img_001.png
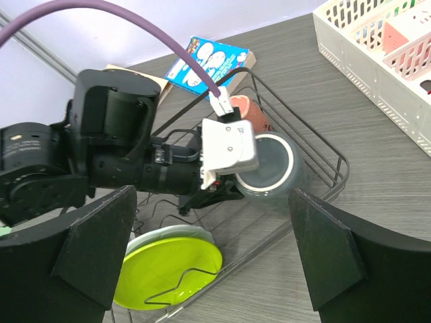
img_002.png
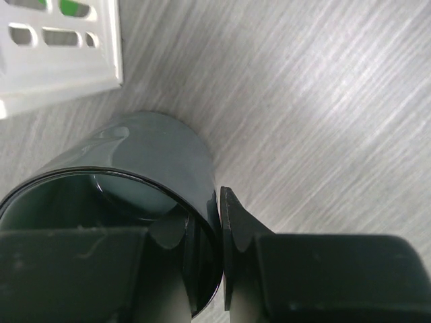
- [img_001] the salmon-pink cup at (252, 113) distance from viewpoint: 379 millimeters
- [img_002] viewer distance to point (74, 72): 119 millimeters
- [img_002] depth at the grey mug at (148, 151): 107 millimeters
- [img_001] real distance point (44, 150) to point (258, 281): 310 millimeters
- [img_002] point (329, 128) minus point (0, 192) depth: -52 millimeters
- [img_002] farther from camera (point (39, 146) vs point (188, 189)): point (39, 146)
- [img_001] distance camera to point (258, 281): 369 millimeters
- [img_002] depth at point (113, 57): 151 millimeters
